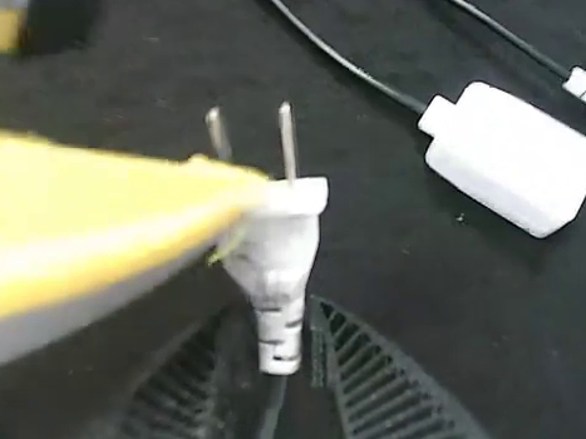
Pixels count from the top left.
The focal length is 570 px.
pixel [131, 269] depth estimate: 72 millimeters
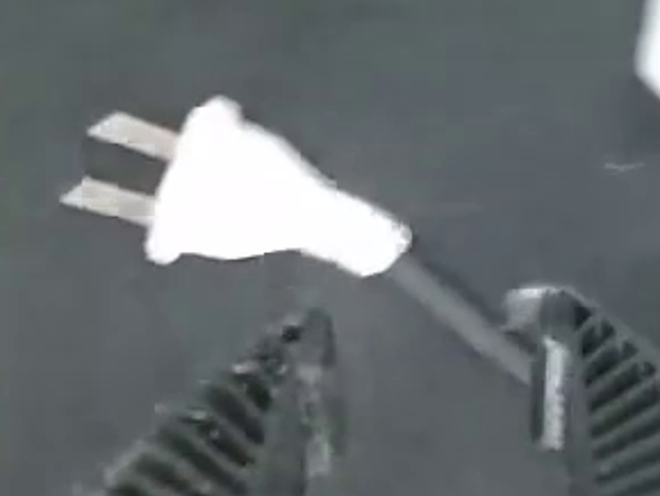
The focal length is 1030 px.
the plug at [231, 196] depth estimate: 174 millimeters
